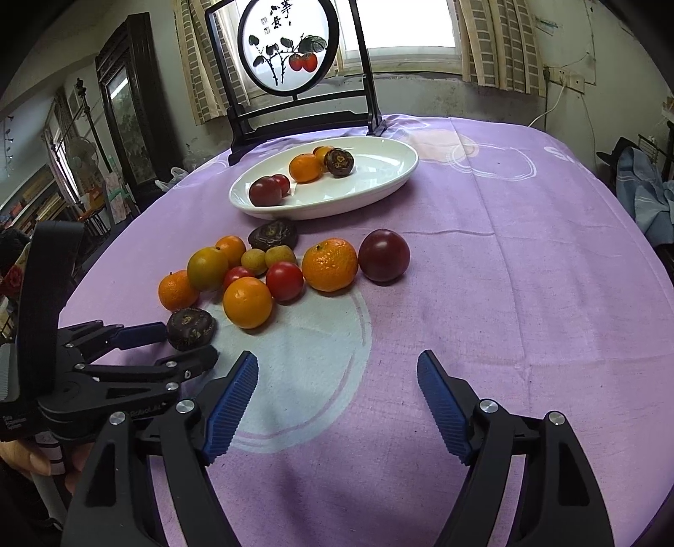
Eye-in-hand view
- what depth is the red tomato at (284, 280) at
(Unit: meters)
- The range from the camera to the red tomato at (284, 280) is 0.190 metres.
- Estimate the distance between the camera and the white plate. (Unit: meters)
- The estimated depth of the white plate from the camera is 0.344 metres.
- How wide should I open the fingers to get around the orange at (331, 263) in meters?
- The real width of the orange at (331, 263) is roughly 0.042 metres.
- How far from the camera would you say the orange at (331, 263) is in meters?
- The orange at (331, 263) lies at roughly 0.184 metres from the camera.
